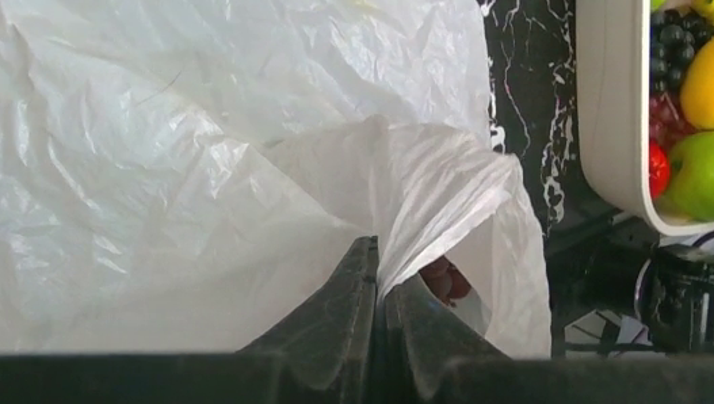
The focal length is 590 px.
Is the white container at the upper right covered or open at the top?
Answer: Open at the top
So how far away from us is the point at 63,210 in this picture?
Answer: 0.206 metres
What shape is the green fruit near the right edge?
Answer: The green fruit is rounded.
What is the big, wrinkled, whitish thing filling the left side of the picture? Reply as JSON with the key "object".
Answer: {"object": "plastic bag"}
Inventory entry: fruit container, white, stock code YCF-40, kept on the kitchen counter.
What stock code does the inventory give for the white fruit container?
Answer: YCF-40
